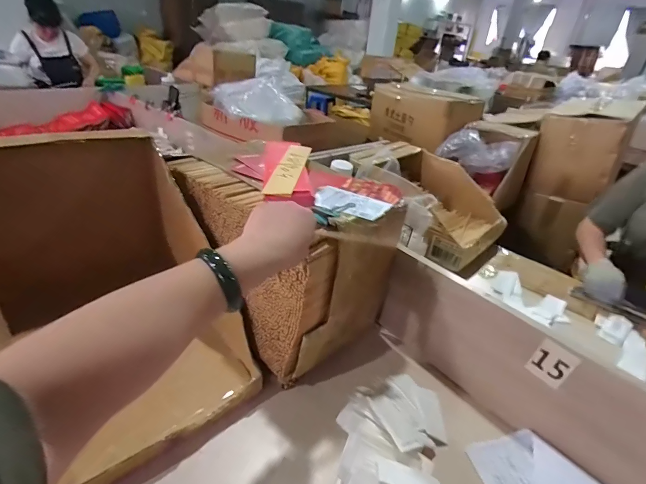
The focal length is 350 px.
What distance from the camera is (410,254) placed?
0.651m

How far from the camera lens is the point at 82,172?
2.384 feet

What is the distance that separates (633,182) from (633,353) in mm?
529

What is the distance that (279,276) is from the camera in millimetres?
541

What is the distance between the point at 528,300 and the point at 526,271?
15.0 centimetres

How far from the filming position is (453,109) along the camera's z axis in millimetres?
1455

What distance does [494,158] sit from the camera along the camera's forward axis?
1.376 meters

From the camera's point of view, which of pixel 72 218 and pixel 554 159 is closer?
pixel 72 218

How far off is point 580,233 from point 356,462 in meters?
1.011

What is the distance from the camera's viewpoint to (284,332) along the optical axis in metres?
0.562

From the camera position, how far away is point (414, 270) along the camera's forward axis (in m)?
0.660

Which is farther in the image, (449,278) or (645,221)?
(645,221)

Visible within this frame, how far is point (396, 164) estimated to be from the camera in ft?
3.248

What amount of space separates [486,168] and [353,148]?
59.7 cm

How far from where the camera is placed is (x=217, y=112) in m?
1.188

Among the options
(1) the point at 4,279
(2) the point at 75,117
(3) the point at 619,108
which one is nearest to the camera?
(1) the point at 4,279

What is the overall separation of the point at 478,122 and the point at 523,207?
17.04 inches

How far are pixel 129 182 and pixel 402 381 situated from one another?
2.630 ft

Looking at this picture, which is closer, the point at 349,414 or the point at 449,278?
the point at 349,414

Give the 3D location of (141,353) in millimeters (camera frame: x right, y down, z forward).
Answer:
(-138, 85, 263)

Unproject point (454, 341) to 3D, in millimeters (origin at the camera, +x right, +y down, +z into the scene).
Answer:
(256, 194, 675)

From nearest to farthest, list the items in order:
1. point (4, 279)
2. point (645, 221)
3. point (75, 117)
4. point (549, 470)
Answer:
point (549, 470) < point (4, 279) < point (645, 221) < point (75, 117)

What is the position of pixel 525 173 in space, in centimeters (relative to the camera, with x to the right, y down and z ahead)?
(86.0, -29.3, 147.5)
